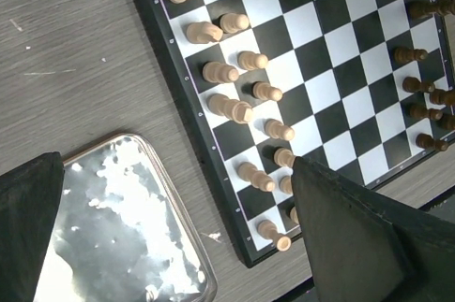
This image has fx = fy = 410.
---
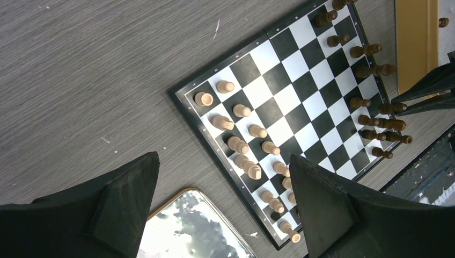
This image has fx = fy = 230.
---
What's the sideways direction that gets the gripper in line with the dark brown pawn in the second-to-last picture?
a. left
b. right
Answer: b
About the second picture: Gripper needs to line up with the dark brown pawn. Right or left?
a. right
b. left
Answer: a
